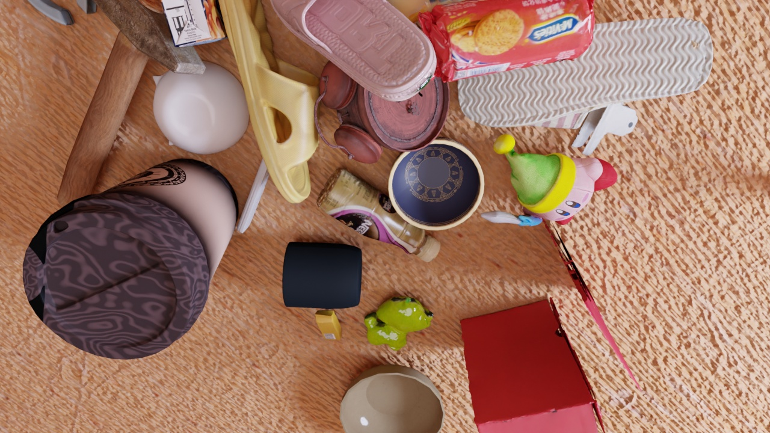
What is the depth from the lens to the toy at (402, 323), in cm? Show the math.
Edge pixels: (369, 342), (420, 302)
True size across the line of sight ≈ 9.0 cm
Size in pixels = √((420 − 369)² + (342 − 302)²) = 65 px
Focal length ≈ 550 px
Depth = focal length × true size ÷ size in pixels = 550 × 9.0 ÷ 65 = 76.2 cm
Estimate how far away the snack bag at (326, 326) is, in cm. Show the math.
Edge pixels: (322, 309), (336, 339)
True size across the line of sight ≈ 4.6 cm
Size in pixels = √((336 − 322)² + (339 − 309)²) = 33 px
Depth = focal length × true size ÷ size in pixels = 550 × 4.6 ÷ 33 = 76.7 cm
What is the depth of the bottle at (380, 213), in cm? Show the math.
Edge pixels: (325, 184), (437, 256)
True size across the line of sight ≈ 16.7 cm
Size in pixels = √((437 − 325)² + (256 − 184)²) = 133 px
Depth = focal length × true size ÷ size in pixels = 550 × 16.7 ÷ 133 = 69.1 cm
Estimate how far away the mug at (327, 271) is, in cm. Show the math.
Edge pixels: (282, 275), (361, 275)
True size across the line of sight ≈ 10.5 cm
Size in pixels = 361 − 282 = 79 px
Depth = focal length × true size ÷ size in pixels = 550 × 10.5 ÷ 79 = 73.1 cm
